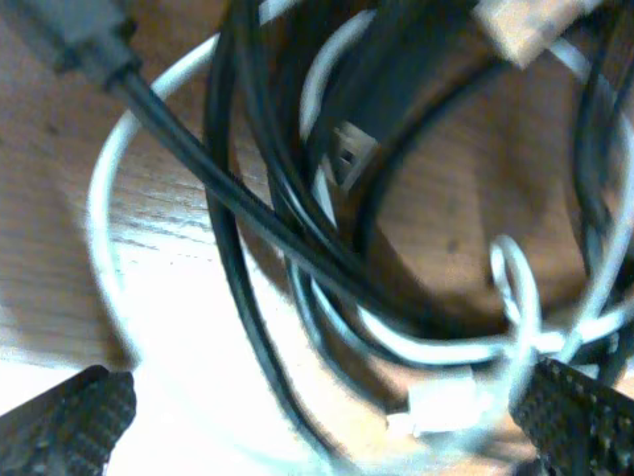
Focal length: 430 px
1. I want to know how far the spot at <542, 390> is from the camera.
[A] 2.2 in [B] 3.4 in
[B]
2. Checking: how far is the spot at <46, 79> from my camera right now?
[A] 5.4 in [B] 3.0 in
[B]
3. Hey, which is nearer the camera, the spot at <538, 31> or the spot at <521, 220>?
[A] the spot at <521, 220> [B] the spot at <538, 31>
[B]
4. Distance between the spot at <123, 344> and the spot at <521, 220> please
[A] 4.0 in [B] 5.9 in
[A]
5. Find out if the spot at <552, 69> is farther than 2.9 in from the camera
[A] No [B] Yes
[B]
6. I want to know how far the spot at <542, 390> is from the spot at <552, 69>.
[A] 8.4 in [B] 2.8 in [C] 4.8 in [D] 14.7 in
[B]
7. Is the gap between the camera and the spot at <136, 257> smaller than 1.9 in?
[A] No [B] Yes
[A]
